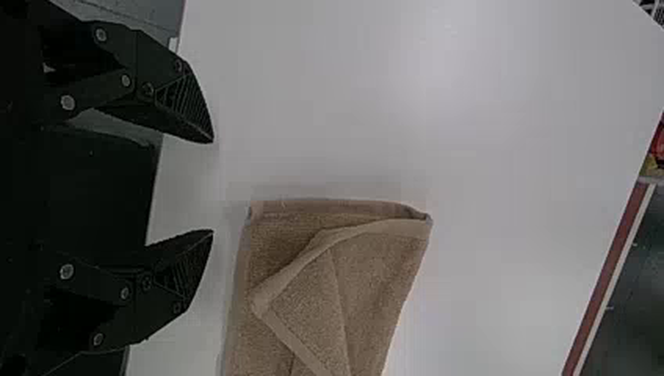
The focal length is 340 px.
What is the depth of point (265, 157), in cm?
22.9
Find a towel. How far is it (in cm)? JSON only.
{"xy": [331, 254], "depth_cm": 25.2}
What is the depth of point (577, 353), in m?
2.49
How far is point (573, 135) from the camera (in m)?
0.38
